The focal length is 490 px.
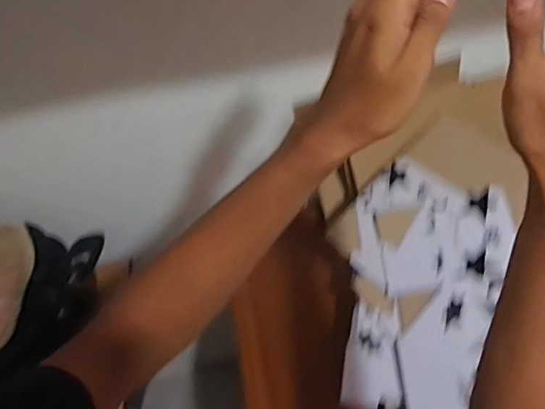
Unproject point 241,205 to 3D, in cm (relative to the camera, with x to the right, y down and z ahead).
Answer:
(-2.1, 0.0, 34.8)

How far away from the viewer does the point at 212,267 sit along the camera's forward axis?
1.215 feet

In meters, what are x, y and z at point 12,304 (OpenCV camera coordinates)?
(-0.416, 0.158, 0.818)

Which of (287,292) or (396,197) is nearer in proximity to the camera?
(396,197)

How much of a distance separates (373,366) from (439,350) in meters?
0.107

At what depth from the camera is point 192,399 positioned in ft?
5.161

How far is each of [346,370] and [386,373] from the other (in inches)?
2.44

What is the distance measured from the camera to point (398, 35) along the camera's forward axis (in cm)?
28.1

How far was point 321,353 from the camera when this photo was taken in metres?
0.894

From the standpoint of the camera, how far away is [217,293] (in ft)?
1.256

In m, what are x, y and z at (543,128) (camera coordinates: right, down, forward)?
(0.162, -0.045, 0.287)

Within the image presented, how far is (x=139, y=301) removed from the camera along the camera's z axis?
0.375 metres

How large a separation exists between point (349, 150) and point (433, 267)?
50.7cm

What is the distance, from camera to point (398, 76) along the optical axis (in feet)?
0.950

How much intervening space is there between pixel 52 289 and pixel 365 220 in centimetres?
57.9

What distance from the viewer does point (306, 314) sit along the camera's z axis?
94.5cm

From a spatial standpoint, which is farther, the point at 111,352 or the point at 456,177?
the point at 456,177

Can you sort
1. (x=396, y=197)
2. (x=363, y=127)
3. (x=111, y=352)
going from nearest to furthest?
(x=363, y=127), (x=111, y=352), (x=396, y=197)

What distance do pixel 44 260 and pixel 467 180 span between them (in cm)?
79.4

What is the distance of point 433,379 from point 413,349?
5.0 cm

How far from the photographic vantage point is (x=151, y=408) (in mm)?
1552

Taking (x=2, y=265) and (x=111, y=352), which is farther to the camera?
(x=2, y=265)

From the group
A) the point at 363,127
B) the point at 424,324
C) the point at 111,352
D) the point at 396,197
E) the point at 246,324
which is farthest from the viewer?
the point at 246,324
